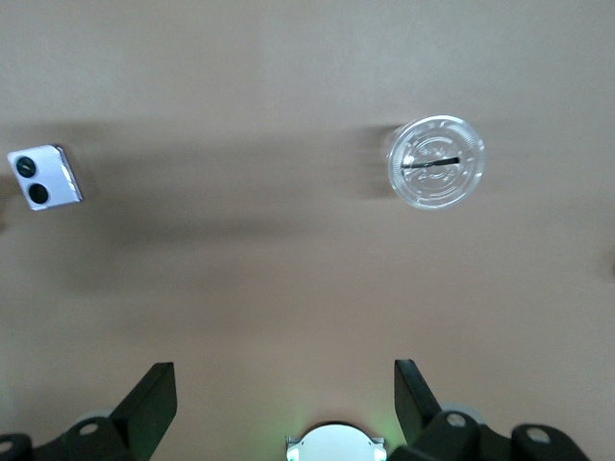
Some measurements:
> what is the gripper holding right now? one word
nothing
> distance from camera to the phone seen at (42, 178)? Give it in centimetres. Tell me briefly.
Around 53.0 centimetres.
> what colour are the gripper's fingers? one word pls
black
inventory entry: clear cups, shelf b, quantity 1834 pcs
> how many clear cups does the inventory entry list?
the entry lists 1834 pcs of clear cups.
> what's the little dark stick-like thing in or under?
it's in or under the clear round cup.
